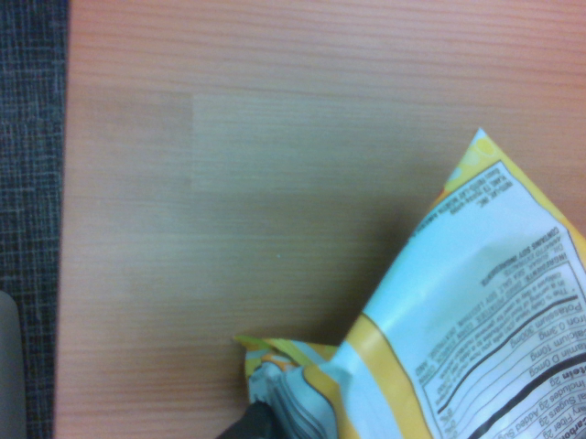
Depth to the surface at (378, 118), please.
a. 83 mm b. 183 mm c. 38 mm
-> b
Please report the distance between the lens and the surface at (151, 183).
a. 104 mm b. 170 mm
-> b
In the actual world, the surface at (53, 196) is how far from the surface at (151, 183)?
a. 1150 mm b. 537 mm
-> b
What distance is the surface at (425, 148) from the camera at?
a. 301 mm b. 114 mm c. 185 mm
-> c
